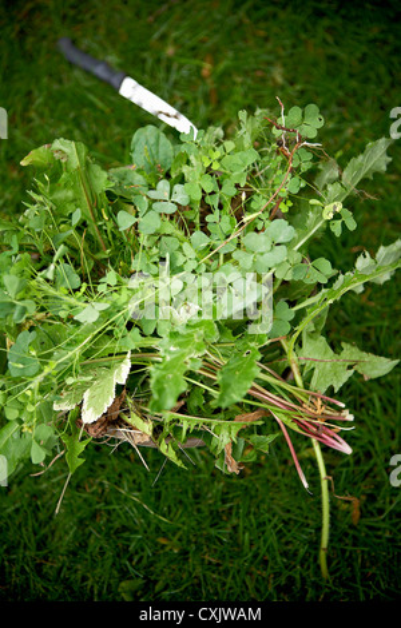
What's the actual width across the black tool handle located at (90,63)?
1.9cm
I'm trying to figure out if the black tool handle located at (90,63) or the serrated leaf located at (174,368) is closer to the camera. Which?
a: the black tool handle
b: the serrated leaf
b
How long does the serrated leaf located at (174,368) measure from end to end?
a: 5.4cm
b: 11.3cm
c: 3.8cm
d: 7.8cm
d
